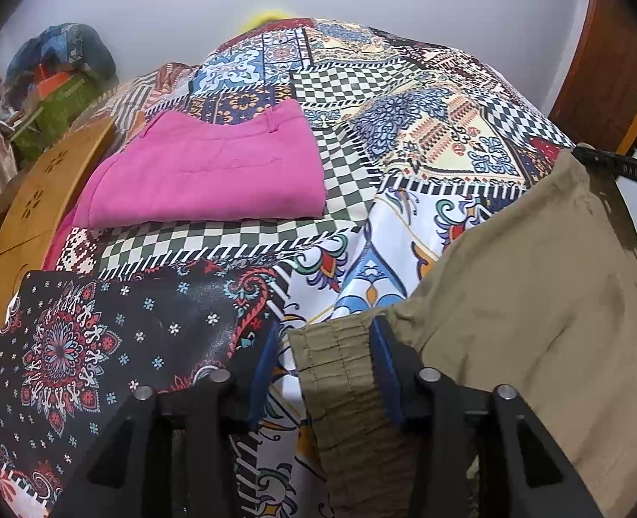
**Question:** Measure point (171,112) to the patchwork bed at (410,110), straight line.
**Answer:** 26.3 cm.

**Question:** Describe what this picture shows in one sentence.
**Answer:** Two black and blue grippers are in front of a bed with a colorful patchwork-patterned cover, where a folded pink garment lies and the gripper on the right is at the gathered edge of a khaki garment.

**Question:** Which is farther away in this picture, point (487,326) or point (289,91)?
**Answer:** Point (289,91).

**Question:** What's the distance to the patchwork bed at (410,110) from the camera position?
**Answer:** 20.3 cm.

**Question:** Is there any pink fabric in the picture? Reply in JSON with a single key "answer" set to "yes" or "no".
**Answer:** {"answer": "yes"}

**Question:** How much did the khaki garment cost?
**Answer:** The photo can't tell me what it cost.

